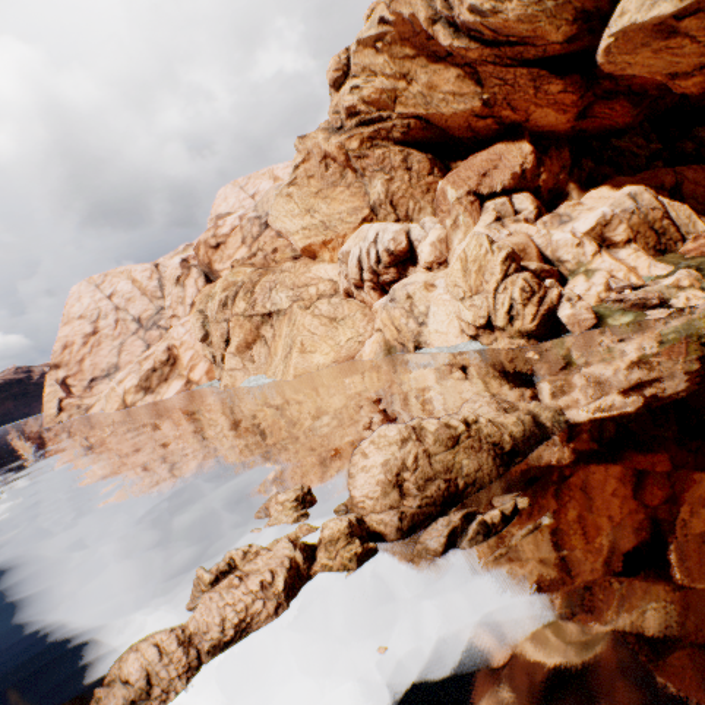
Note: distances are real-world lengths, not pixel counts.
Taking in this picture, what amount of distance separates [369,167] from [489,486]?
4538 centimetres

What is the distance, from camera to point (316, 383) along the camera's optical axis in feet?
141

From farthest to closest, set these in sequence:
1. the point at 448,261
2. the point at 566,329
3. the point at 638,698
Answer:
1. the point at 448,261
2. the point at 566,329
3. the point at 638,698

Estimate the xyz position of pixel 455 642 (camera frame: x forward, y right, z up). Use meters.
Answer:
(9.44, 1.99, -5.66)

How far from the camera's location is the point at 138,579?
15.9 m

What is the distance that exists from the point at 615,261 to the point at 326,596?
109 feet

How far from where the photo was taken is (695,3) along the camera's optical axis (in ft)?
84.7

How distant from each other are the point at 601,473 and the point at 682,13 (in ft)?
92.4

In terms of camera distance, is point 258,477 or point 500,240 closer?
point 258,477

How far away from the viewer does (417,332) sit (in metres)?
42.8

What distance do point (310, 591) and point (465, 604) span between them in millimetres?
4139

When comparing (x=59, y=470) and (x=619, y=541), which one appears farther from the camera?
(x=59, y=470)

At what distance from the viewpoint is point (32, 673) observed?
1241cm

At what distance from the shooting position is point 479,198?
4219 centimetres

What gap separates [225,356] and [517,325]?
1549 inches

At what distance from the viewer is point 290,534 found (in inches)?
608

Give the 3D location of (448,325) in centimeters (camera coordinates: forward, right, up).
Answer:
(4099, 821, 242)

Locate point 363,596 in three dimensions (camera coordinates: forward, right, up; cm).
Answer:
(1161, 23, -591)

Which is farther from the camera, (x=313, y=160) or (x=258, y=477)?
(x=313, y=160)

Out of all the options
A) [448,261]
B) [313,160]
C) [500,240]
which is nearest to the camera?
[500,240]

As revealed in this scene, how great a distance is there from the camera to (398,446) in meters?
14.7

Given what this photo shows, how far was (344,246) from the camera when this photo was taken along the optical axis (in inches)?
2121

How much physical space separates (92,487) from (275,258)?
4745 centimetres
